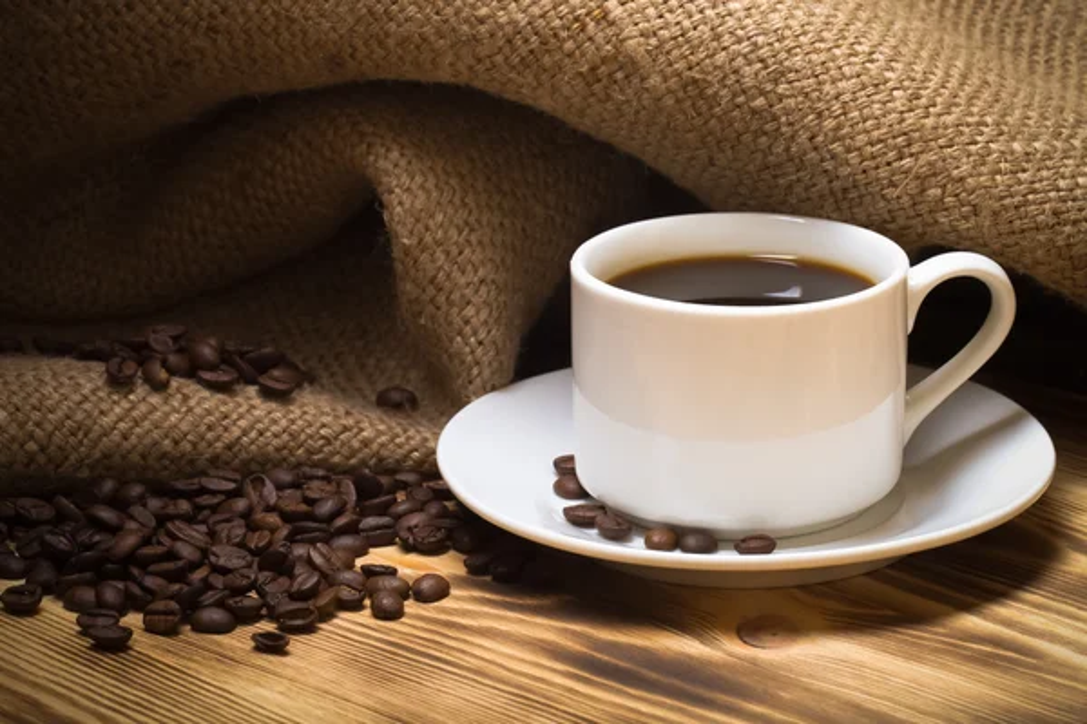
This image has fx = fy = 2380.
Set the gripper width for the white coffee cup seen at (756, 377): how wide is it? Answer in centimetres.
That'd be about 7.5 centimetres.

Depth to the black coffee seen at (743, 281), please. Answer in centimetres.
Maybe 59.1 centimetres.

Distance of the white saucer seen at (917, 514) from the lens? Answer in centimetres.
Depth: 57.4 centimetres.

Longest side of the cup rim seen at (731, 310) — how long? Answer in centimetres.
I'd say 8.0 centimetres.

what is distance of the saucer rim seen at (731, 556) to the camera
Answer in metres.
The saucer rim seen at (731, 556) sits about 0.535 metres away.

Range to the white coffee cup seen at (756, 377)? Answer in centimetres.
Estimated at 54.1 centimetres.

